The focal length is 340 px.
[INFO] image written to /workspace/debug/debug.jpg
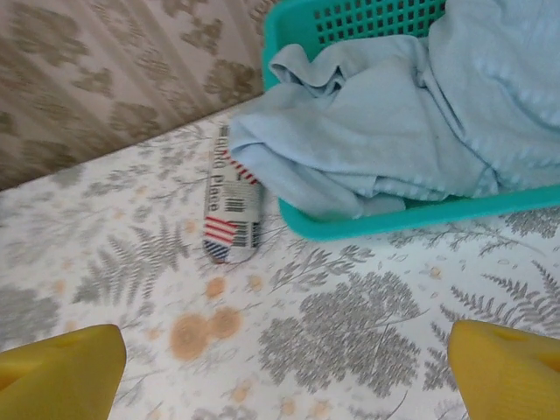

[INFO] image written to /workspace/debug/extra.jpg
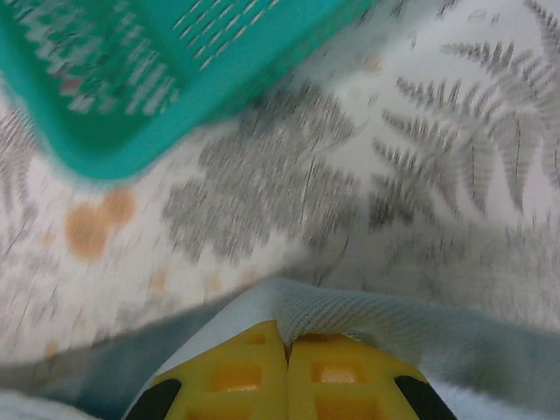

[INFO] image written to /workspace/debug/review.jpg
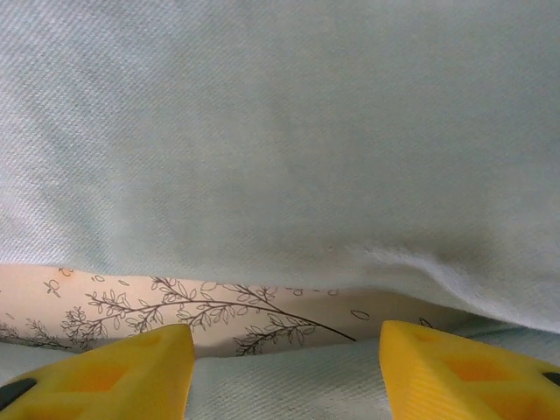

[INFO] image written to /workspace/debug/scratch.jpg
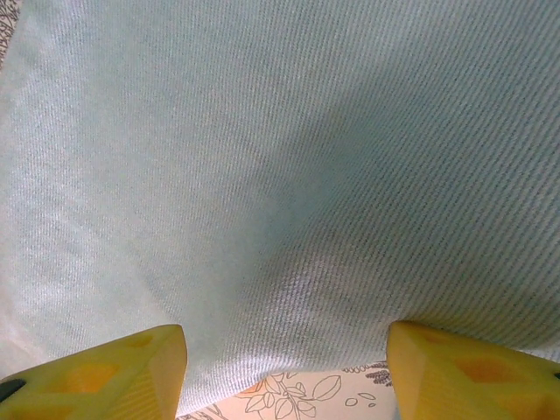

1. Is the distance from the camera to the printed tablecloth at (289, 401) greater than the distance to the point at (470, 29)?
yes
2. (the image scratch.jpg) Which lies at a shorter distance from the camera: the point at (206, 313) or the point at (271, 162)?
Of the two, the point at (206, 313) and the point at (271, 162), the one nearest the camera is the point at (271, 162).
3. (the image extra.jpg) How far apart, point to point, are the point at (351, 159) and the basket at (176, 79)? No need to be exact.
The segment joining the point at (351, 159) and the basket at (176, 79) has a length of 126mm.
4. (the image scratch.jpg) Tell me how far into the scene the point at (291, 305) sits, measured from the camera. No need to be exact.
In camera coordinates, the point at (291, 305) has a depth of 104mm.
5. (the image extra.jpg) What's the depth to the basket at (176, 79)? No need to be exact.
Measured from the camera, the basket at (176, 79) is 224mm away.
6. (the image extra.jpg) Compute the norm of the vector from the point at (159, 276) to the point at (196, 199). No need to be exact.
Taking depth into account, the point at (159, 276) and the point at (196, 199) are 68mm apart.
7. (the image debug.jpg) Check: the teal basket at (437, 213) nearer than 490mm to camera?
yes
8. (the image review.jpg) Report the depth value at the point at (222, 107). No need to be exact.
Measured from the camera, the point at (222, 107) is 125mm away.
